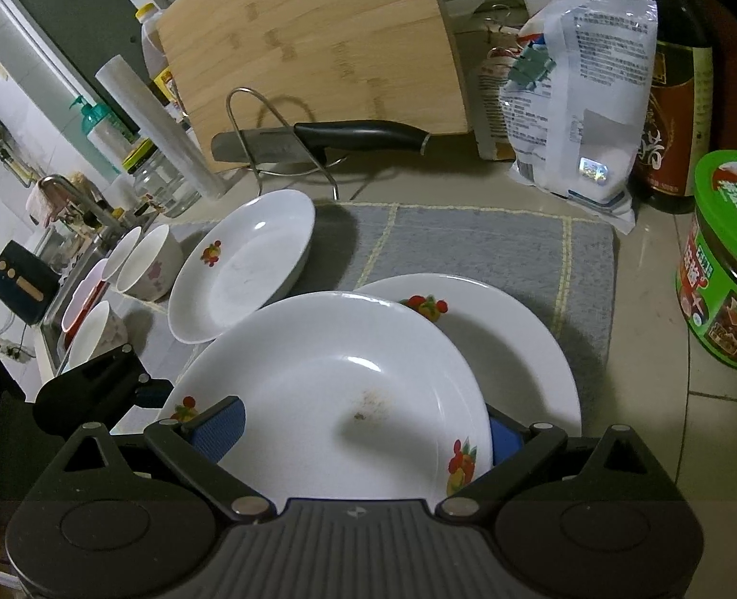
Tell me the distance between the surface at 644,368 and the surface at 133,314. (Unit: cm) 56.1 centimeters
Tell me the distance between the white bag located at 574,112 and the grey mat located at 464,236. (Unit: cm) 12.0 centimeters
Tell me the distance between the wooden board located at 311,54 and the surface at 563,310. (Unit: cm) 28.1 centimeters
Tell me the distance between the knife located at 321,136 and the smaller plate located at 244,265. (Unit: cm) 15.0 centimeters
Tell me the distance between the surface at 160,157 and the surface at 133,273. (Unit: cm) 22.8 centimeters
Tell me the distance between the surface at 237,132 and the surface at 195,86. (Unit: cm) 10.8 centimeters
